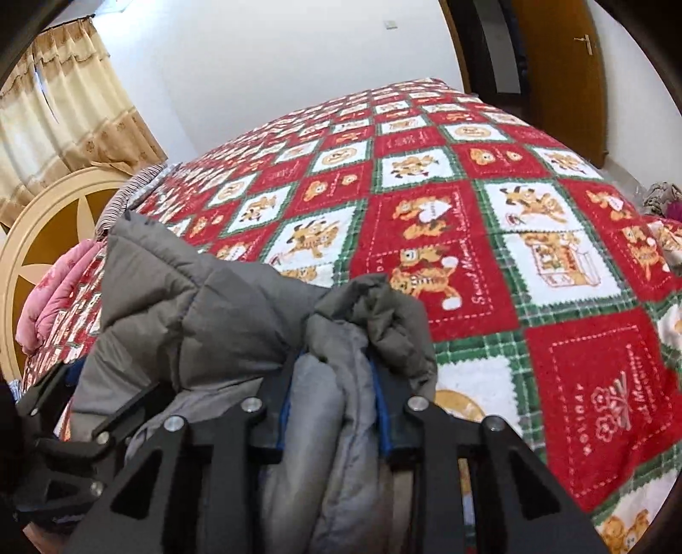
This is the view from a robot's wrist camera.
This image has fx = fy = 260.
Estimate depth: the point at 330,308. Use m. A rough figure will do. about 0.12 metres
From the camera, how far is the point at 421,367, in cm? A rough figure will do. about 10 centimetres
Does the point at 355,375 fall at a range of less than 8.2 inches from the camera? yep
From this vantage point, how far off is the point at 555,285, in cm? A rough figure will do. about 11 centimetres
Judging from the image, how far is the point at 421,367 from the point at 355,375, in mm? about 30 millimetres
